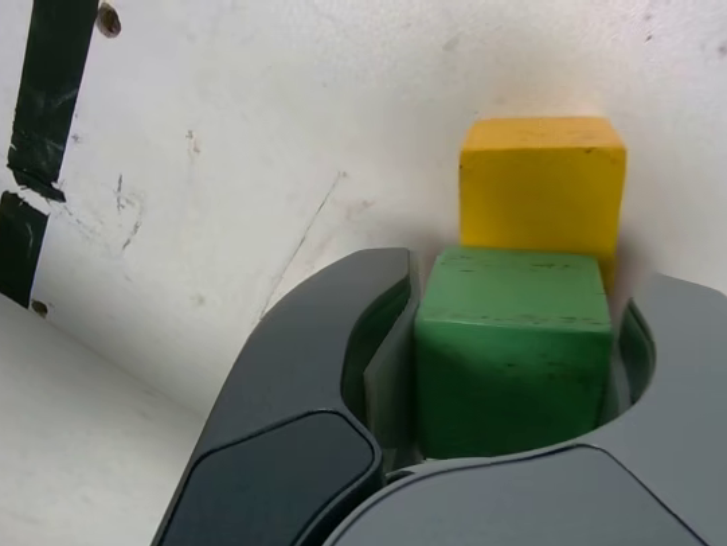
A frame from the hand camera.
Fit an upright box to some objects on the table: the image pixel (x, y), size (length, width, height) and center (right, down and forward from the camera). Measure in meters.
- yellow wooden block: [555, 184]; [0.039, 0.032, 0.041]; [0.048, -0.025, 0.146] m

